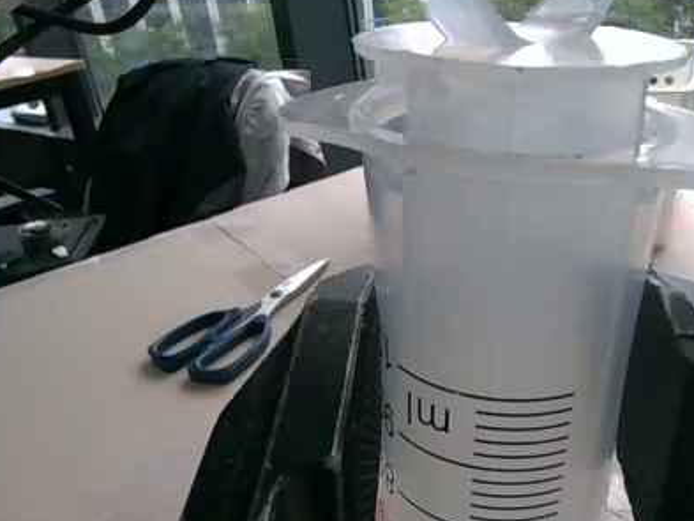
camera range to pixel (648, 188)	8 cm
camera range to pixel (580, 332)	8 cm
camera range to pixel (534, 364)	8 cm
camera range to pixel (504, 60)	7 cm
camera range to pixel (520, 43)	8 cm
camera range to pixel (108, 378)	52 cm
